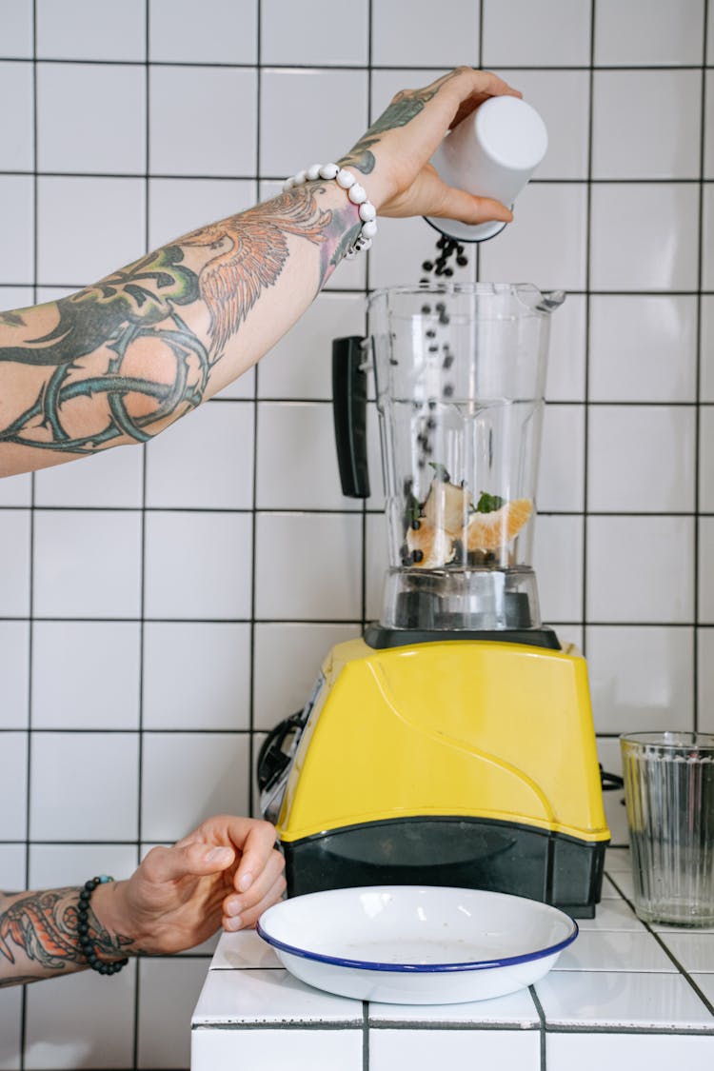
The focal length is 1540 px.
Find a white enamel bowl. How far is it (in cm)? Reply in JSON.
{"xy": [416, 942], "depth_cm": 105.0}
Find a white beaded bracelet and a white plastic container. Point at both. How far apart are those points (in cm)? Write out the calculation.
White beaded bracelet: pixel (350, 191), depth ≈ 100.1 cm
White plastic container: pixel (490, 159), depth ≈ 111.8 cm
Gap across the image ≈ 11.3 cm
Depth gap = 111.8 − 100.1 = 11.7 cm
Distance = √(gap across the image² + depth gap²) = √(11.3² + 11.7²) = 16.3 cm
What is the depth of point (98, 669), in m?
1.40
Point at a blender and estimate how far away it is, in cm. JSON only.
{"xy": [446, 630], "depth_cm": 114.4}
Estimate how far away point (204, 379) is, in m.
0.91
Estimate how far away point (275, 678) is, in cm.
139.5
